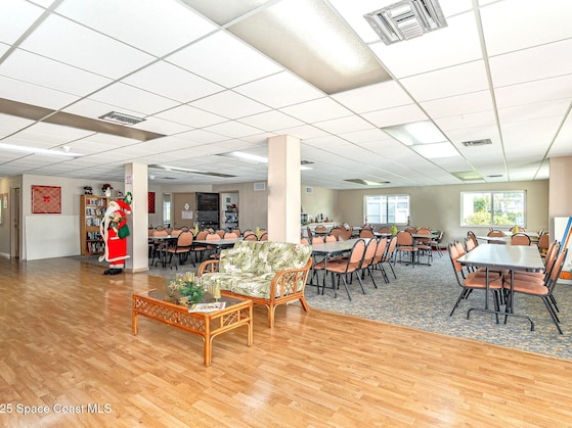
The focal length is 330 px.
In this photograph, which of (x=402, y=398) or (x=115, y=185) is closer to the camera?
(x=402, y=398)

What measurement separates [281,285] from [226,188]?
968cm

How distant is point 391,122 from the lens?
4037 mm

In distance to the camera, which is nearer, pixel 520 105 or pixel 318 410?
pixel 318 410

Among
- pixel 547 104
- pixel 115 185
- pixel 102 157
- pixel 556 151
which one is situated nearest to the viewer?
pixel 547 104

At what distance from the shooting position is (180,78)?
282cm

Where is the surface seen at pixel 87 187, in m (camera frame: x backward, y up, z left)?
(-10.55, 0.83, 6.17)

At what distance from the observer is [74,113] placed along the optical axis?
3.88m

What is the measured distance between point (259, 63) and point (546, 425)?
122 inches

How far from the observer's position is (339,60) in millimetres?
2538

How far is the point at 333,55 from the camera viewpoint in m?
2.46

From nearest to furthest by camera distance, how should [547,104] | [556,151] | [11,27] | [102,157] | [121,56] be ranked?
[11,27] < [121,56] < [547,104] < [556,151] < [102,157]

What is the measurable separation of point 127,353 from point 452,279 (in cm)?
555

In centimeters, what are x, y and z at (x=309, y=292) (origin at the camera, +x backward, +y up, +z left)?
(-533, -129, -39)

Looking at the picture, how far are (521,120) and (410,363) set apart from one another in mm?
3246

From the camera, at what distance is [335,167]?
775 centimetres

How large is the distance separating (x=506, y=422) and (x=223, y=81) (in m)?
3.23

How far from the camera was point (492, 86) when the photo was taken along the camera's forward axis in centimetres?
288

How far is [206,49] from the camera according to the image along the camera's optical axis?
2334mm

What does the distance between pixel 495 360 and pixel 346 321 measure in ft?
5.13

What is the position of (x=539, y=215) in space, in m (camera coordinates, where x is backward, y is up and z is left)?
(-10.85, -0.04, -8.77)

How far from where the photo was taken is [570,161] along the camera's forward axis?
240 inches

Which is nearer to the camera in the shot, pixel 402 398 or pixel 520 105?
pixel 402 398
